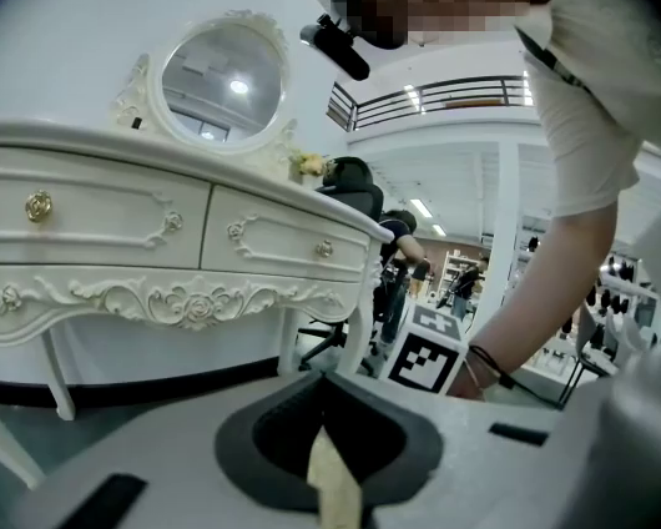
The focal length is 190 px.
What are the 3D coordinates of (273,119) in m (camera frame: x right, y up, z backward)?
(-0.218, 0.575, -0.625)

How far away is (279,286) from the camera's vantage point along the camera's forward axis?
321mm

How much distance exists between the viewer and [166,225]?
0.19 meters

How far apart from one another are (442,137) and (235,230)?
2.92 m

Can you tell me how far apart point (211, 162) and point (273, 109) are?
26.46 inches

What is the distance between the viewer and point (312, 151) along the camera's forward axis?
2.569 ft

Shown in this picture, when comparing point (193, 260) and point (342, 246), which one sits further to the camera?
point (342, 246)

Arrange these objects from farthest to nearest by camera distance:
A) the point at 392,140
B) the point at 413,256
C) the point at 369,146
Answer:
the point at 369,146, the point at 392,140, the point at 413,256

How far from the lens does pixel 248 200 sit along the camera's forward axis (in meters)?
0.26

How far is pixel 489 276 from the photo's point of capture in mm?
1596

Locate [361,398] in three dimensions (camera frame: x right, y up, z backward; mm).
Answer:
(14, -60, -72)

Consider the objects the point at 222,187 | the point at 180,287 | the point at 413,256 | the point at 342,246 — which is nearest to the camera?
the point at 180,287

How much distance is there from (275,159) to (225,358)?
83.7 cm

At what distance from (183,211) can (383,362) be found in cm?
138.0

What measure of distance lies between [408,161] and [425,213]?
204.2 centimetres

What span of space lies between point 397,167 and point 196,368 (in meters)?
4.10

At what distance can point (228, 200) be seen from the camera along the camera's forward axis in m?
0.24

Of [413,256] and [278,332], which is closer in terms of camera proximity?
[278,332]

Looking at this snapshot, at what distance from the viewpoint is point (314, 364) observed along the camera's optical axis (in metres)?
1.01

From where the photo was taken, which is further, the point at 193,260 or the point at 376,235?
the point at 376,235

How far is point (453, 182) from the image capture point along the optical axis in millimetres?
3220

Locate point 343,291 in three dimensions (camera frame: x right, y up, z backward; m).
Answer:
(0.030, -0.062, -0.427)

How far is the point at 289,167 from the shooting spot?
2.348 ft
